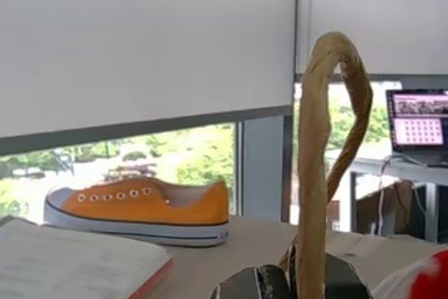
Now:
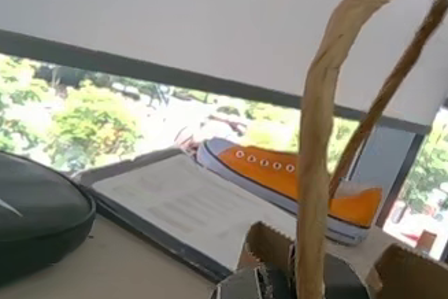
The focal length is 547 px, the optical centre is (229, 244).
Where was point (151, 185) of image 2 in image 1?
out of view
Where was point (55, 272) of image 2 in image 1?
out of view
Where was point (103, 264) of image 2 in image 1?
out of view
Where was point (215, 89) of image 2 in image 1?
[51, 144]
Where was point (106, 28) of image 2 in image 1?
out of view
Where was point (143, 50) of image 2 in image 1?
out of view
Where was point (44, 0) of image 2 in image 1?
out of view
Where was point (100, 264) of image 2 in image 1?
out of view
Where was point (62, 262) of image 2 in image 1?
out of view
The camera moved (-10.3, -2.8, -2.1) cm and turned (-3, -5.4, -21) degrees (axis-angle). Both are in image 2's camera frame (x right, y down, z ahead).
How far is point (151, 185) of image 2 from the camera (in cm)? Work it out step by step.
Match in image 1: out of view, so can't triangulate
Depth by eye: about 58.5 cm
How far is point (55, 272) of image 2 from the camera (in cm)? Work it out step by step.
Match in image 1: out of view, so can't triangulate
Depth by eye: about 43.1 cm
